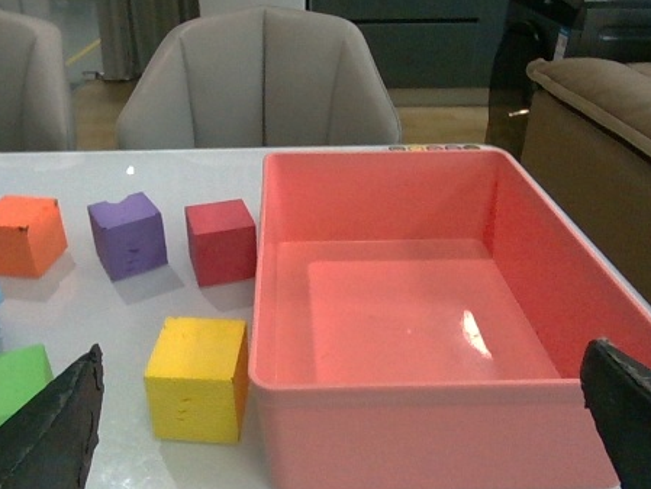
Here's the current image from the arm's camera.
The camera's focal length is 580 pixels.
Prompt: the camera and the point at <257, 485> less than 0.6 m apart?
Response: yes

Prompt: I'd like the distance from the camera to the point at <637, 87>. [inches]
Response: The range from the camera to the point at <637, 87> is 54.2 in.

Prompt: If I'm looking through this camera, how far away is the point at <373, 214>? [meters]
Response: The distance between the lens and the point at <373, 214> is 0.628 m.

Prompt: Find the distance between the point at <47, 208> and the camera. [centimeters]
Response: The depth of the point at <47, 208> is 56.7 cm.

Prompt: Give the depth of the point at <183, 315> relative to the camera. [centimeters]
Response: The camera sees the point at <183, 315> at a depth of 52.6 cm.

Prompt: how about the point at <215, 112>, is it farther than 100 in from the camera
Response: no

